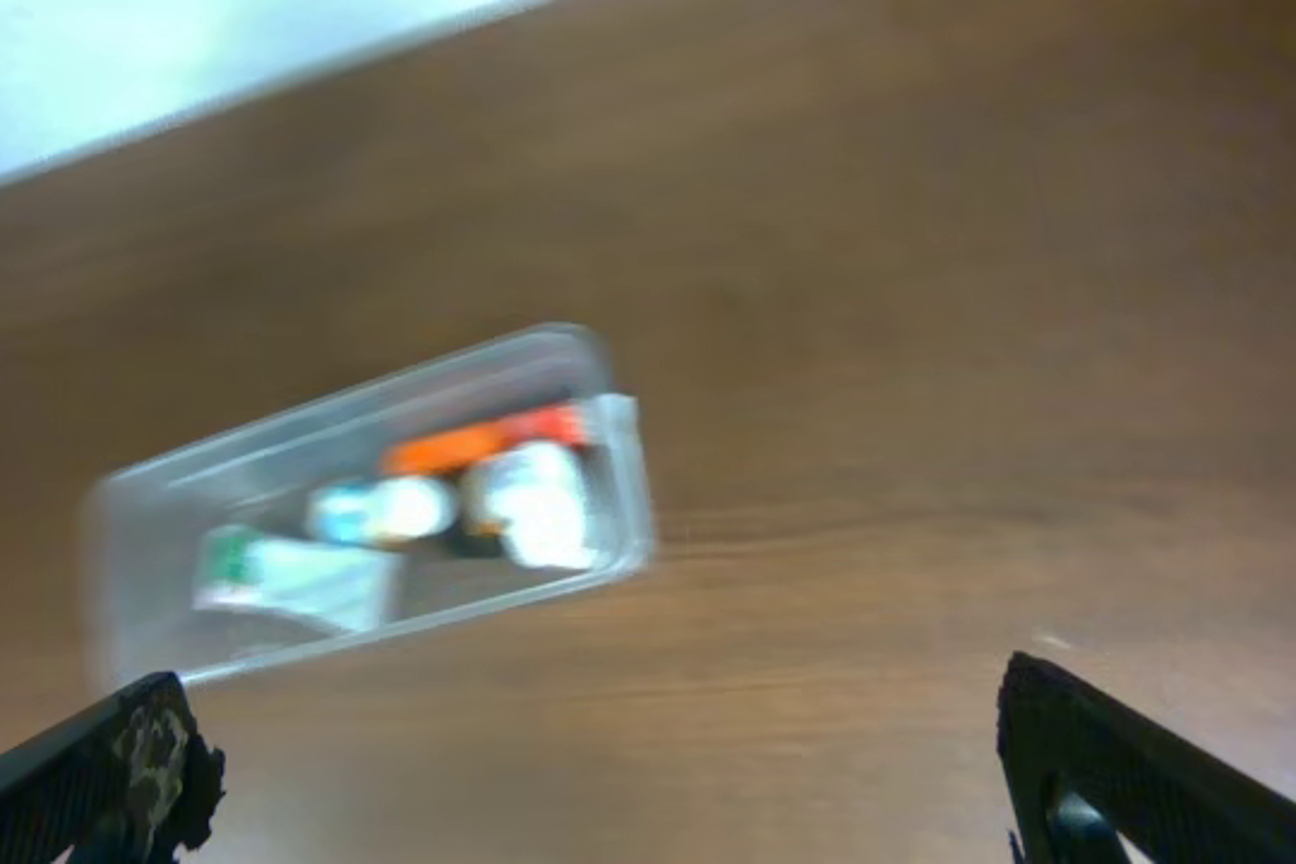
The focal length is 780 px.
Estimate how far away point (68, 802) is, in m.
0.073
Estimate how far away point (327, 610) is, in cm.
47.8
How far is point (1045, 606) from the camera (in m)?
0.391
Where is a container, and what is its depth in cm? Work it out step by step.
Location: (238, 478)
Endpoints: (94, 577), (636, 438)
Span in the image = sqrt((636 - 94)^2 + (577 - 438)^2) = 560 px
Real span: about 33.8 cm
Distance from the camera = focal length * real span / span in the image = 780 * 33.8 / 560 = 47.1 cm
